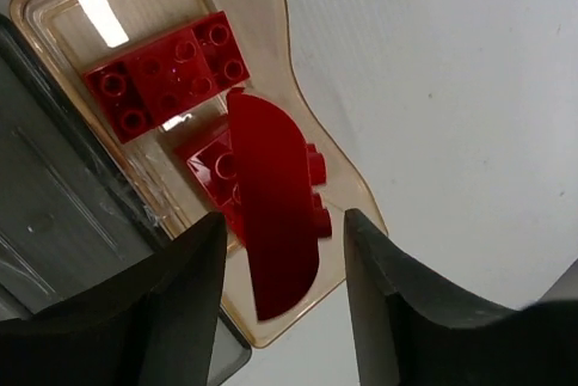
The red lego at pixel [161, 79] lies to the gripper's left.
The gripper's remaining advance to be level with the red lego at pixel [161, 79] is 6.9 cm.
